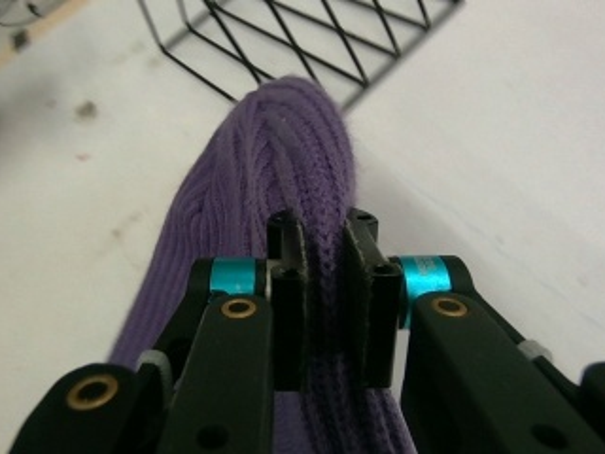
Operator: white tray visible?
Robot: no
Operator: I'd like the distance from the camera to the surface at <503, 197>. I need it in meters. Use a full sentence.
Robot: The distance between the lens and the surface at <503, 197> is 0.220 m.
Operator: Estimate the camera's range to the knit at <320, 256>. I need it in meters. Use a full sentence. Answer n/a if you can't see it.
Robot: The depth of the knit at <320, 256> is 0.107 m.
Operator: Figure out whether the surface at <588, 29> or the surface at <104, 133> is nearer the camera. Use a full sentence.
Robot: Between the surface at <104, 133> and the surface at <588, 29>, the one closer to the camera is the surface at <588, 29>.
